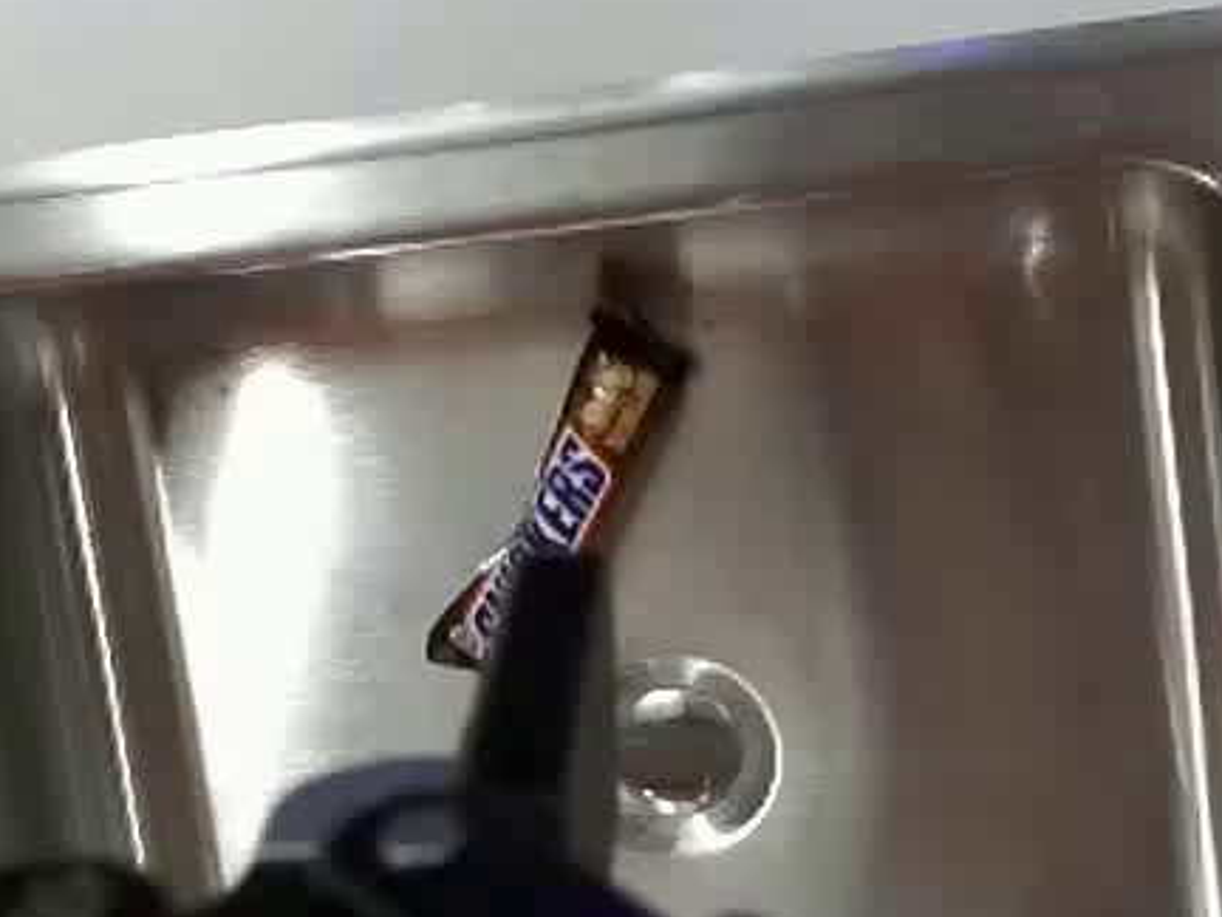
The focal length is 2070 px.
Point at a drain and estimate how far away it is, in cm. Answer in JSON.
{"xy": [691, 754], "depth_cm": 68.2}
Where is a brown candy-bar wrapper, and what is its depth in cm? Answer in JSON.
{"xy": [629, 372], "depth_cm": 65.5}
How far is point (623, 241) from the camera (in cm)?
65.8
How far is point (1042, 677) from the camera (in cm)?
66.2
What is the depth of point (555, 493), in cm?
66.9
